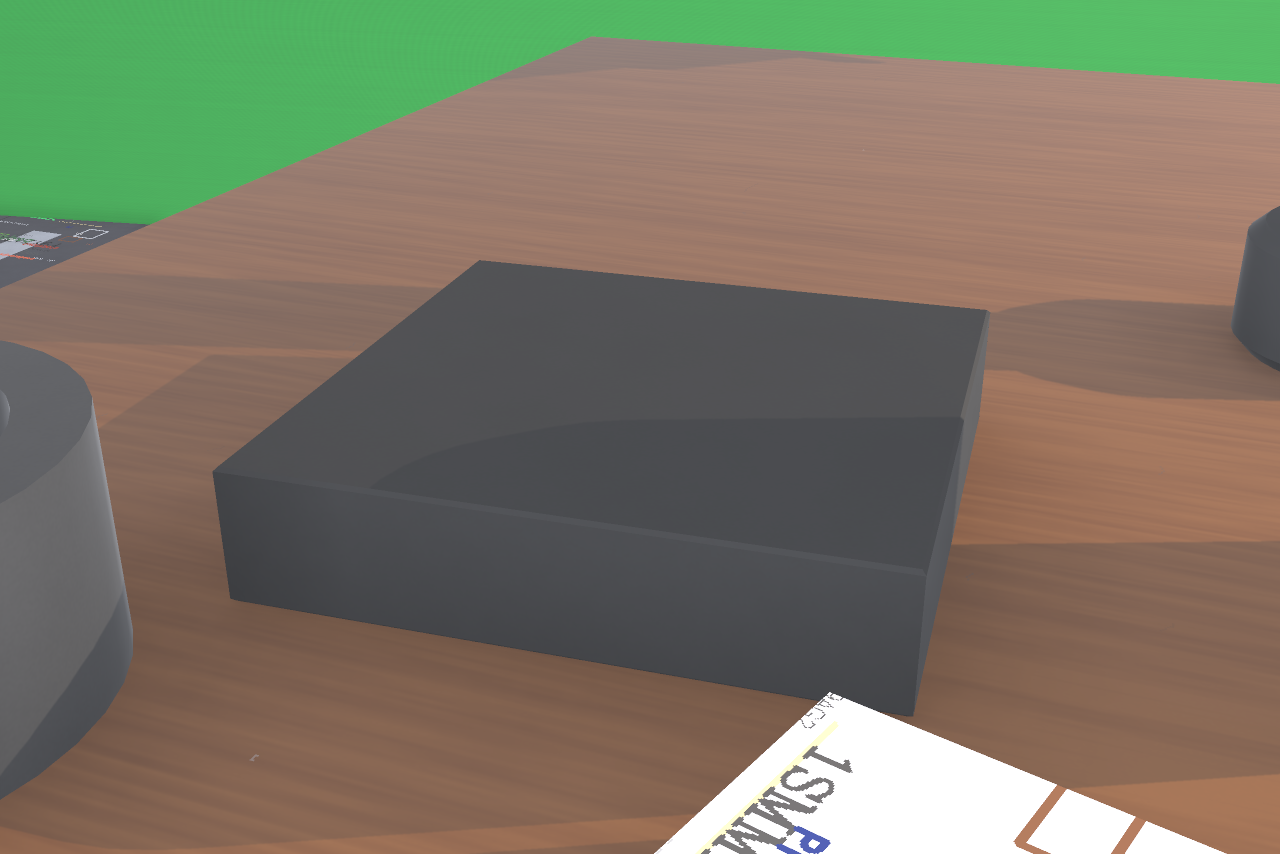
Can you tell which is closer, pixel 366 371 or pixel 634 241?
pixel 366 371

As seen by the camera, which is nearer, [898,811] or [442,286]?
[898,811]

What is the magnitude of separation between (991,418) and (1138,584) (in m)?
0.080

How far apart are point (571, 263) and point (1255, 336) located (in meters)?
0.206

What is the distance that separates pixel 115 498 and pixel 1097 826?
0.739ft

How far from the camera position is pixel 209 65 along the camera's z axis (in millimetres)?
3076

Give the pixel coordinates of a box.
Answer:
[630, 479]

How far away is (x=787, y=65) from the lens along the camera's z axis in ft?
2.512

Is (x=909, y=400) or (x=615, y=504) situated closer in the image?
(x=615, y=504)

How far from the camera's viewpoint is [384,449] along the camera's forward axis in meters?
0.279

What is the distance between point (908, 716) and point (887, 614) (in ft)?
0.068

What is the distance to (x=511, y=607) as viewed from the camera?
26.4 cm

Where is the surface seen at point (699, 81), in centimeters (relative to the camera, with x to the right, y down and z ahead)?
(3.0, -17.3, 72.9)

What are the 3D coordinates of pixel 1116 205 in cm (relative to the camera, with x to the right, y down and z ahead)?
(17.4, -8.1, 53.0)

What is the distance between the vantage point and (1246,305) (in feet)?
1.290

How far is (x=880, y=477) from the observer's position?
0.878 feet

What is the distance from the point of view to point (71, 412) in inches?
9.80

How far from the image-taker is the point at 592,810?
0.228 metres
